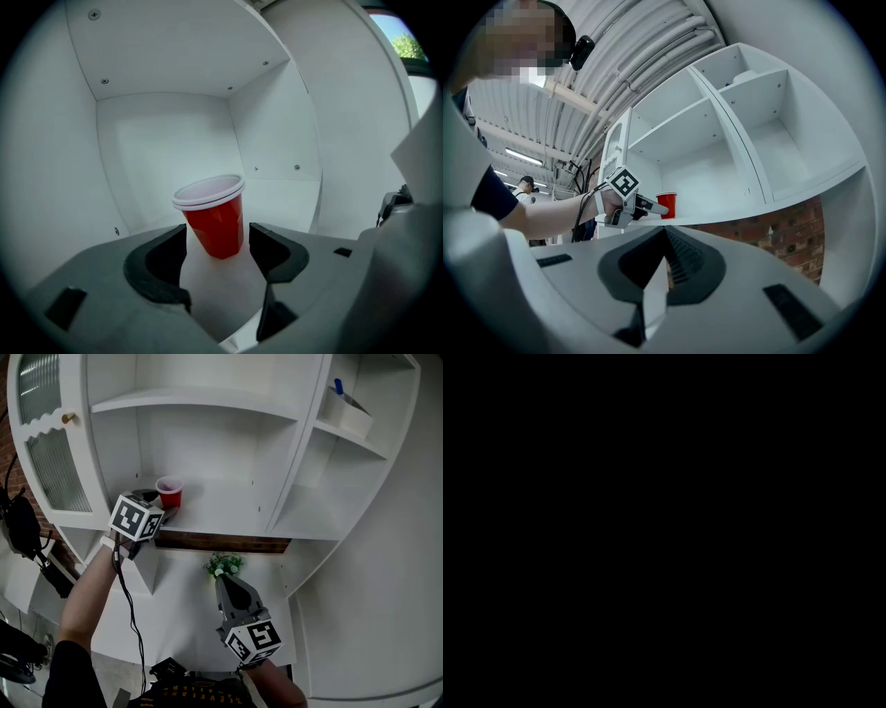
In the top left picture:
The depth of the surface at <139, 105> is 174 millimetres.
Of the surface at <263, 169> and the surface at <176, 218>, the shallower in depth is the surface at <176, 218>.
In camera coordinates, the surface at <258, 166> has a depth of 336 millimetres.
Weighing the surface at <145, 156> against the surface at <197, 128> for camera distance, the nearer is the surface at <145, 156>.
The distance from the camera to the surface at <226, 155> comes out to 333 millimetres.
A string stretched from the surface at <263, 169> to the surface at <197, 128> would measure 236 millimetres.
